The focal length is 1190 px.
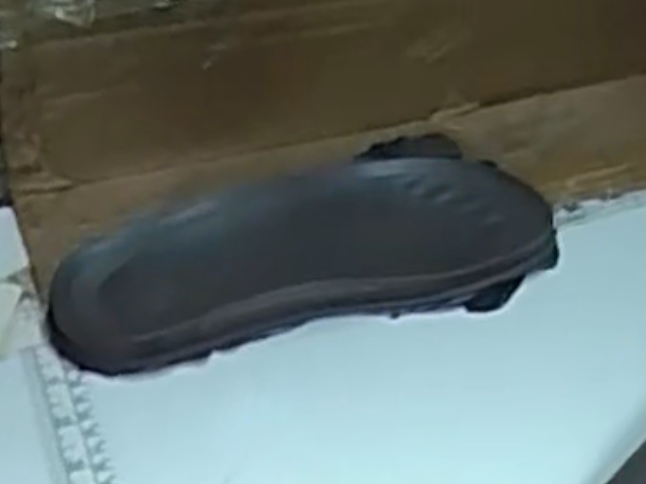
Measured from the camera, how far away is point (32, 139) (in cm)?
60.6

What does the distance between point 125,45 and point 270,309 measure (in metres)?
0.167

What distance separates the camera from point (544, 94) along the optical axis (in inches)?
27.34

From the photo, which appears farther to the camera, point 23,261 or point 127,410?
point 23,261

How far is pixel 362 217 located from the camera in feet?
1.977

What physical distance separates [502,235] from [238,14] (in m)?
0.178

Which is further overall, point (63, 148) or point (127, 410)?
point (63, 148)

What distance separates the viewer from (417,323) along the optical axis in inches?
22.51

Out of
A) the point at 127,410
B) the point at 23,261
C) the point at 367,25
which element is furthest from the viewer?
the point at 367,25

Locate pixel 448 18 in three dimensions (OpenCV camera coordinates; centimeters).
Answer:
(7.2, -12.9, 67.9)

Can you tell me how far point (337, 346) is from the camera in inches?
22.18

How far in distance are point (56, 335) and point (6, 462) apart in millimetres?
66

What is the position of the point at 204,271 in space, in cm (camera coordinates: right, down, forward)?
(-5.6, 1.4, 56.7)

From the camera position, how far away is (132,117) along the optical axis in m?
0.624

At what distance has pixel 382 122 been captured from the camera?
675 mm

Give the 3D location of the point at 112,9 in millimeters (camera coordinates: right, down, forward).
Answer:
(-106, -117, 602)

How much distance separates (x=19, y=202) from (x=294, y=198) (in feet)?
0.466

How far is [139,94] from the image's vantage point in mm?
622

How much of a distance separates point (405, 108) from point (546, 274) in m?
0.139

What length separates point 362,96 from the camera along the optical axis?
26.17 inches

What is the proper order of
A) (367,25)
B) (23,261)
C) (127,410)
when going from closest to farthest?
(127,410) < (23,261) < (367,25)

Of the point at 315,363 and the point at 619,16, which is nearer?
the point at 315,363

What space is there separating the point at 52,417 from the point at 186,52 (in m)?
0.206
